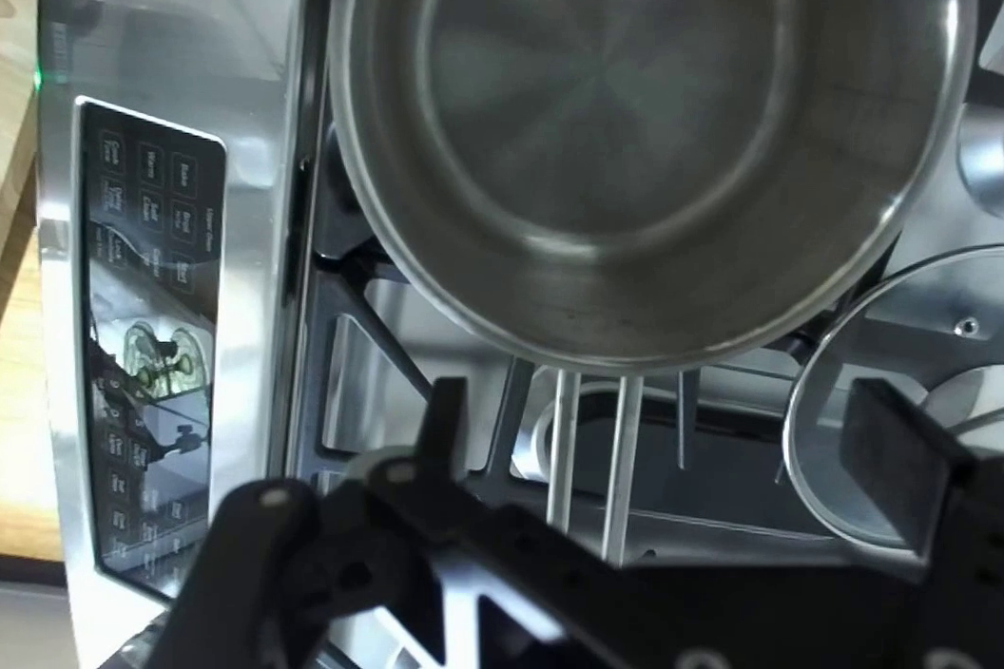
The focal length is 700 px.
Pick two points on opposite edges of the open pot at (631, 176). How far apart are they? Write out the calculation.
Real size ≈ 16.5 cm
Edge pixels: (348, 180), (923, 180)
Size in the image = 923 - 348 = 575 px
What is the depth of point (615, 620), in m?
0.075
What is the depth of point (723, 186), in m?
0.282
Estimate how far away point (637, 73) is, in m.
0.279
